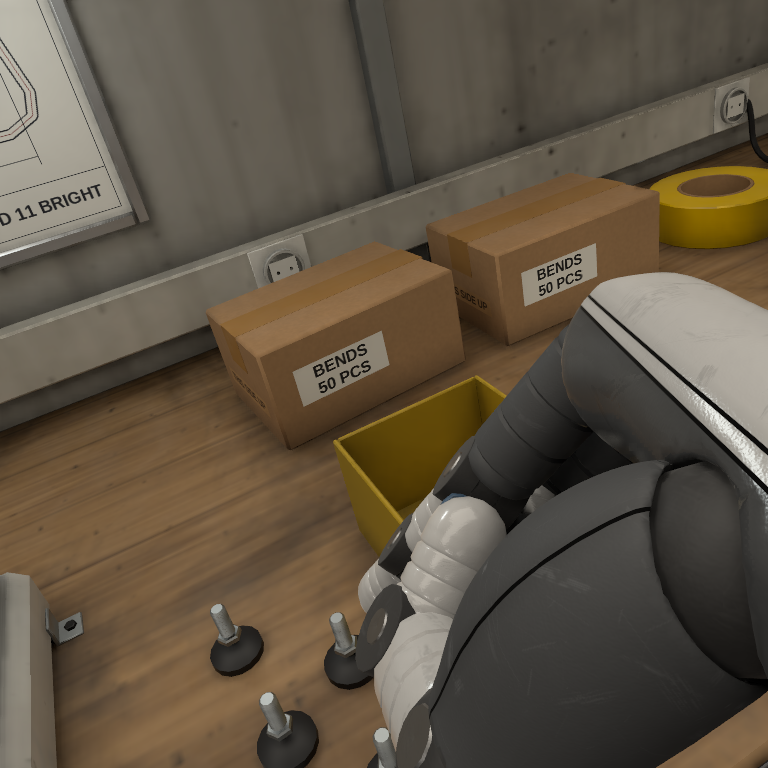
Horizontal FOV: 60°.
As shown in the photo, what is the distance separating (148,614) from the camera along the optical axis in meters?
0.552

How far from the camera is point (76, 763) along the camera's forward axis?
45.0 centimetres

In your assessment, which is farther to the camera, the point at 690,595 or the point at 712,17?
the point at 712,17

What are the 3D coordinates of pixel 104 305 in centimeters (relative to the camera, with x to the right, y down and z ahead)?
(-34.5, -9.7, 82.2)

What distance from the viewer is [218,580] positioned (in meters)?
0.569

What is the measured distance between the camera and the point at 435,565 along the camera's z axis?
6.81 inches

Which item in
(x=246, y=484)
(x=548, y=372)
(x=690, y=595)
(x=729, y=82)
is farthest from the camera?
(x=729, y=82)

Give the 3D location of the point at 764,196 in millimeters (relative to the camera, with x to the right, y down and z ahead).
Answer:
(505, -249, 882)

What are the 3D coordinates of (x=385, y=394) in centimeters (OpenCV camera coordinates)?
(0.2, 1.2, 74.8)

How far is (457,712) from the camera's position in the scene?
11.5 cm

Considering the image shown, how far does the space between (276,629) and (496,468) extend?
0.383 m

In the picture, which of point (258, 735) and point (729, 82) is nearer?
point (258, 735)

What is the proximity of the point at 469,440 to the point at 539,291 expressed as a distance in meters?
0.617

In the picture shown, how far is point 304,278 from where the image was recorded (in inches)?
31.51

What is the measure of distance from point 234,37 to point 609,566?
2.895ft

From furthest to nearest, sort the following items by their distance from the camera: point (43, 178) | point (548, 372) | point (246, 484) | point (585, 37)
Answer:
1. point (585, 37)
2. point (43, 178)
3. point (246, 484)
4. point (548, 372)

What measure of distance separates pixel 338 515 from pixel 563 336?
463 mm

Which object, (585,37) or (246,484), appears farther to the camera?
(585,37)

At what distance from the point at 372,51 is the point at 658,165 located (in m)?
0.610

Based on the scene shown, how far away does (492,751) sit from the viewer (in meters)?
0.110

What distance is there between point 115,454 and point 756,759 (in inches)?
26.53

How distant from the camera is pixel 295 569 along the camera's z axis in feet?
1.844

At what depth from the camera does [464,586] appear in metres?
0.171
